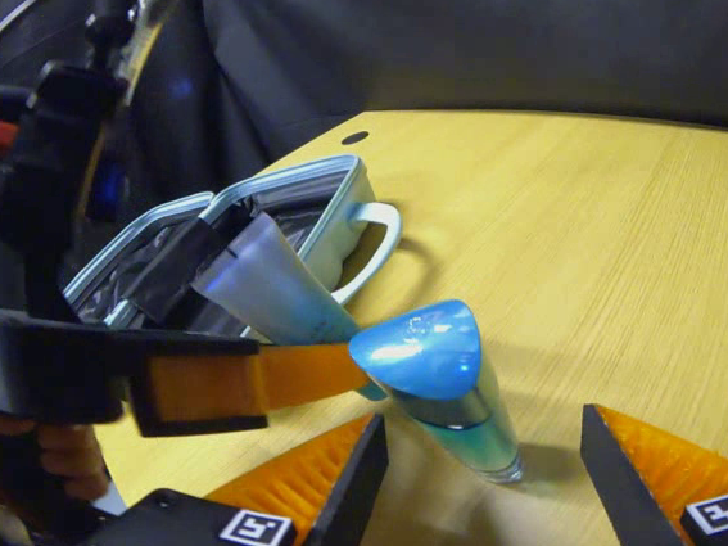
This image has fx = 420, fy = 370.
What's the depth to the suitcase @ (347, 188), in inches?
16 in

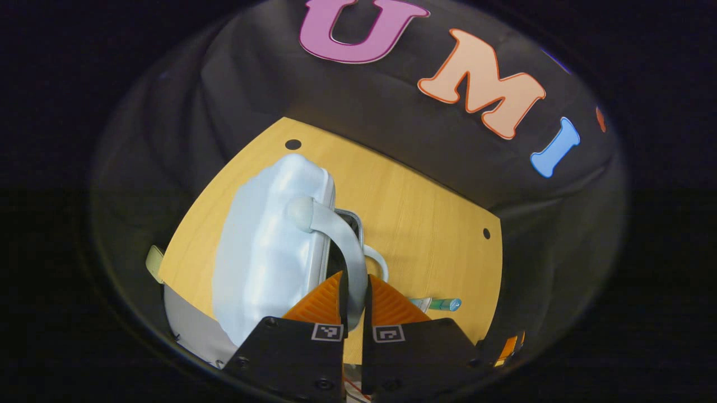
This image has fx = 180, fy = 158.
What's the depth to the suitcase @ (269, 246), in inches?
5 in

